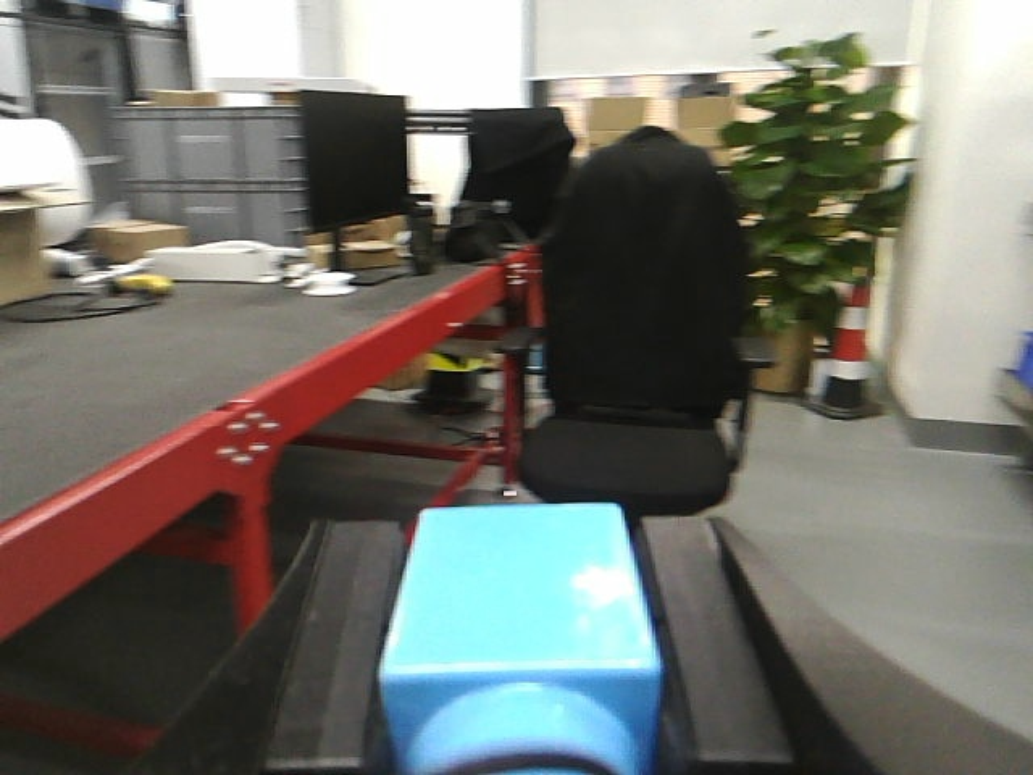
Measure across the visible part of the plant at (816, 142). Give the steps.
Real size ≈ 96.4 cm
Edges: (798, 45), (843, 281)
Size in pixels = sqrt((843 - 798)^2 + (281 - 45)^2) = 240 px
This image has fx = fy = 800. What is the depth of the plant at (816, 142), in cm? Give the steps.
Depth = focal length * real size / size in pixels = 800 * 96.4 / 240 = 321.3 cm
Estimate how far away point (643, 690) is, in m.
0.082
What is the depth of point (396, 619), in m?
0.089
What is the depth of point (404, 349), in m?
1.598
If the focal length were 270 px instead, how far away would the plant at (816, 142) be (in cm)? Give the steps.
Depth = focal length * real size / size in pixels = 270 * 96.4 / 240 = 108.5 cm
